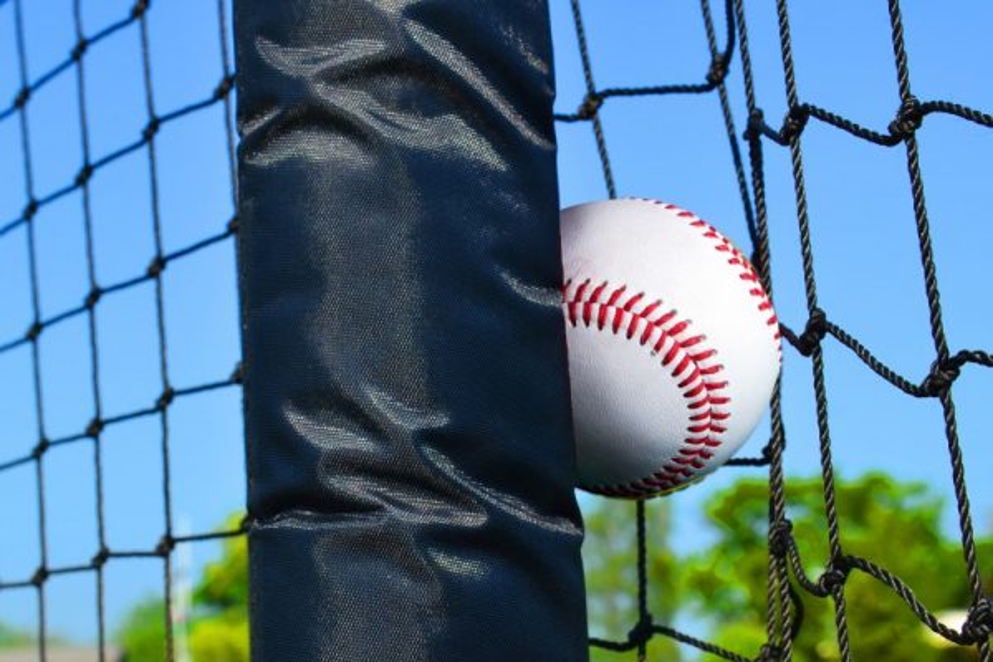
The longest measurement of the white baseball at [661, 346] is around 7.1 cm.
